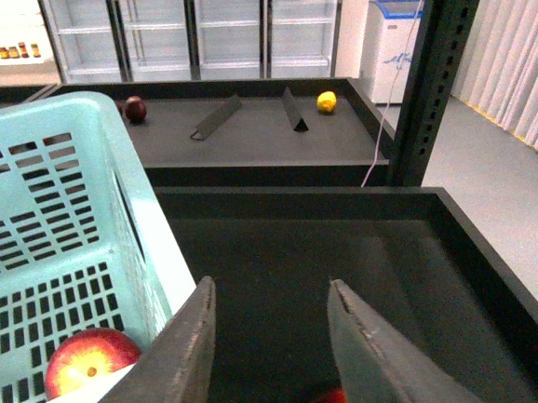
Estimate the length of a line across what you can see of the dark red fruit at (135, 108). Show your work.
Real span ≈ 9.5 cm
Edge pixels: (135, 96), (135, 124)
Span in pixels = 124 - 96 = 28 px
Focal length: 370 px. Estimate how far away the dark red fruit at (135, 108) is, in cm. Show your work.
Distance from the camera = focal length × real span / span in pixels = 370 × 9.5 / 28 = 125.5 cm
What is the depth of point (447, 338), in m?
0.55
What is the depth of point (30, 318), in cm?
39.4
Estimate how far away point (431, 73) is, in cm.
66.8
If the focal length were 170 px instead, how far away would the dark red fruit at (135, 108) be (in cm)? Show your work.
Distance from the camera = focal length × real span / span in pixels = 170 × 9.5 / 28 = 57.7 cm
